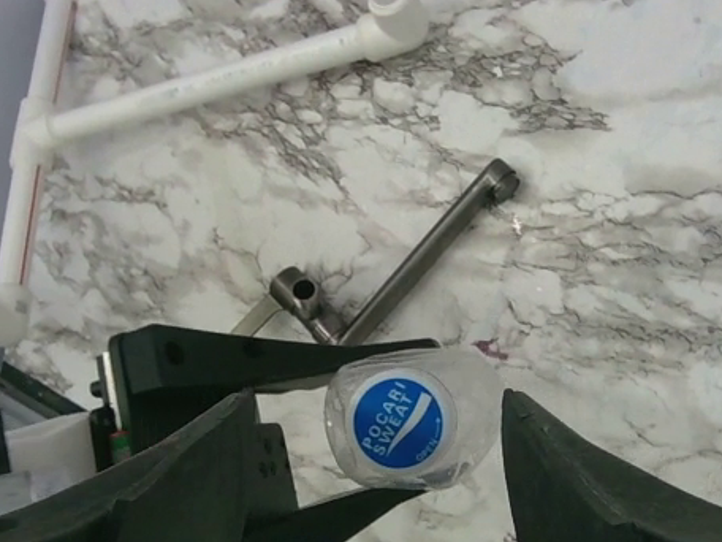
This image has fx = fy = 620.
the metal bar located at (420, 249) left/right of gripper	right
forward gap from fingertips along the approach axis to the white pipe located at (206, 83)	15 inches
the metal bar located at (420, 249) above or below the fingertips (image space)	above
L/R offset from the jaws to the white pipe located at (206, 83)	left: 6 inches
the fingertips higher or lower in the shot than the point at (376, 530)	higher
